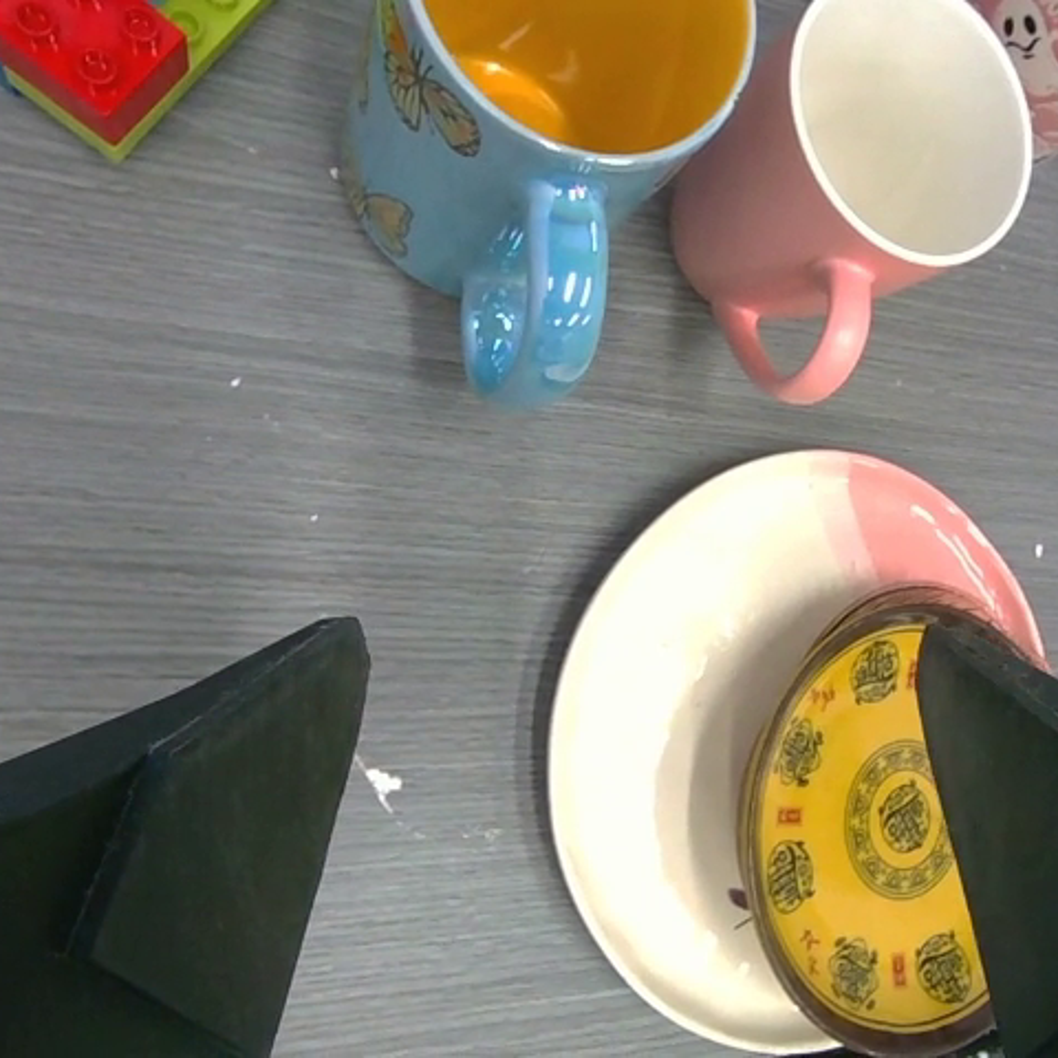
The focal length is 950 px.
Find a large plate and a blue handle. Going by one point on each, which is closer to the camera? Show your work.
Large plate: at (814, 527), depth ≈ 34.6 cm
Blue handle: at (534, 292), depth ≈ 21.5 cm
Comparison: 21.5 < 34.6
Closer: blue handle
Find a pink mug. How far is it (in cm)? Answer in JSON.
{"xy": [904, 109], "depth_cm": 28.4}
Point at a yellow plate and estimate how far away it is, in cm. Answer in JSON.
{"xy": [845, 849], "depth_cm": 32.3}
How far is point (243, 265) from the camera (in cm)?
28.1
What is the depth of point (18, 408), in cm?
25.6
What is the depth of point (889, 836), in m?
0.333
